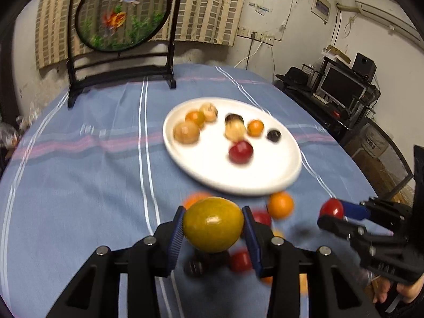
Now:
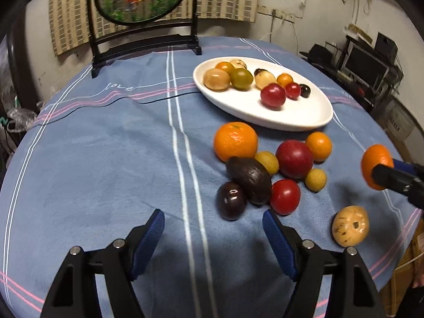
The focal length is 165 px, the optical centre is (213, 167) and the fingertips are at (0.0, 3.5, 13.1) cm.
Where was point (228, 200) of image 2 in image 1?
[193, 270]
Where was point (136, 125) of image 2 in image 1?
[109, 188]
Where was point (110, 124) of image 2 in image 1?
[85, 180]
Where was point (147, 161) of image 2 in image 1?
[122, 226]
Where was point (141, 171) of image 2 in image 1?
[119, 235]
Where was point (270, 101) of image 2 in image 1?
[237, 158]
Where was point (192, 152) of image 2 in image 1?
[162, 220]
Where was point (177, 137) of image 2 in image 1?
[148, 204]
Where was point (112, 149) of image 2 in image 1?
[90, 208]
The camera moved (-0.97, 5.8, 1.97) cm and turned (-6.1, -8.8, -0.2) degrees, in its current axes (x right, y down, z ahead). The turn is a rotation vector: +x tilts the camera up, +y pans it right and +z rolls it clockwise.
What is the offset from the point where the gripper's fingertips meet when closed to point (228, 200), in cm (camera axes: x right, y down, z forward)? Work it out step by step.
Match in image 1: (193, 270)
Lens distortion: too large to triangulate
Depth by eye ≈ 12.7 cm
Right of the camera = (x - centre x) × depth / focal length = (228 - 213) × 12.7 / 165 = 1.2 cm
Down from the camera = (y - centre y) × depth / focal length = (200 - 167) × 12.7 / 165 = 2.5 cm
Offset = (right, down, depth) - fingertips = (1.2, 2.5, 12.7) - (0.0, 3.5, 13.1) = (1.2, -1.0, -0.4) cm
If I closed now, would that point be between the fingertips? maybe
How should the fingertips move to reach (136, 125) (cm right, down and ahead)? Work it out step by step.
Match in image 1: (109, 188)
Lens distortion: too large to triangulate
Depth by eye ≈ 18.6 cm
Right of the camera ≈ -9.6 cm
Down from the camera ≈ -5.3 cm
Offset = (right, down, depth) - fingertips = (-9.6, -5.3, 18.6) - (0.0, 3.5, 13.1) = (-9.6, -8.8, 5.5) cm
If I closed now, would that point be between the fingertips? no
